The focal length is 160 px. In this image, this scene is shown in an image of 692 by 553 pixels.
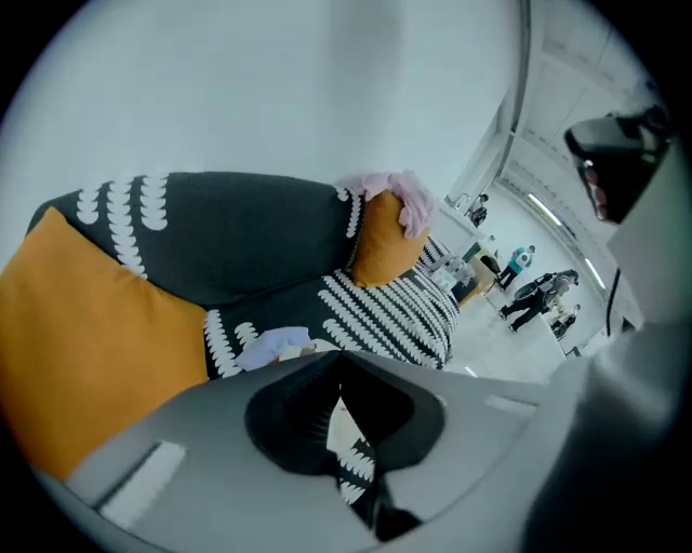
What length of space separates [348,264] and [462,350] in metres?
1.76

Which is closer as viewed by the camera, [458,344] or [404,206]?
[404,206]

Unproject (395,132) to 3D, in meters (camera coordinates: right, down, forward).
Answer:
(0.183, -0.523, 0.466)

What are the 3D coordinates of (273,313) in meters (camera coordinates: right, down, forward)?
(-0.191, 0.102, 0.407)

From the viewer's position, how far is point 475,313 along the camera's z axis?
6.815 ft

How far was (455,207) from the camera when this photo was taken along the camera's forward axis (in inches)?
58.89

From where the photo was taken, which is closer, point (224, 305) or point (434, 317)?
point (224, 305)

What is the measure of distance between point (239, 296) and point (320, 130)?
1.581 ft

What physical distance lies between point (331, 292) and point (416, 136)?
748mm

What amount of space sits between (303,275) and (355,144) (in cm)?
45.1

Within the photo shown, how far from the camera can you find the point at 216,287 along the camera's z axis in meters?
0.32

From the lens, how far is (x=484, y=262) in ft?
7.68

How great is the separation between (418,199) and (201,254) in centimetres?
59.3

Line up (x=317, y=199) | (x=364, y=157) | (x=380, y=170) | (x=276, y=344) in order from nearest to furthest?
(x=276, y=344) < (x=317, y=199) < (x=364, y=157) < (x=380, y=170)

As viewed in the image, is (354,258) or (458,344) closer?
(354,258)

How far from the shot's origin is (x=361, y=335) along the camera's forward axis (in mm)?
459

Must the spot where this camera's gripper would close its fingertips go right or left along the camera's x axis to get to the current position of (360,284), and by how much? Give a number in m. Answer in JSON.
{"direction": "right", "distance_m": 0.053}

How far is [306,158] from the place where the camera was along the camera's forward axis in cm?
36.7

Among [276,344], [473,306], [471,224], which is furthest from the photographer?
[473,306]

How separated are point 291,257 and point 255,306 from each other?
0.17 meters

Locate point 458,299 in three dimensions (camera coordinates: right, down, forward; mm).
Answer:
(729, 156, 915)

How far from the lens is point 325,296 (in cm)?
52.9

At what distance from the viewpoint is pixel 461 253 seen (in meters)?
1.24

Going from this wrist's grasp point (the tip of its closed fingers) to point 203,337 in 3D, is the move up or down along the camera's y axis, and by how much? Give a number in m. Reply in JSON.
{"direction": "down", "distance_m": 0.084}

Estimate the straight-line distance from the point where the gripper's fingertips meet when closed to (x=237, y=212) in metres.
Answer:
0.34

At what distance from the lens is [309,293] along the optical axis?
20.12 inches

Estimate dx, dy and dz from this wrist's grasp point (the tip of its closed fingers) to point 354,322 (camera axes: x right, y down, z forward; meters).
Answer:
(0.020, 0.090, 0.375)
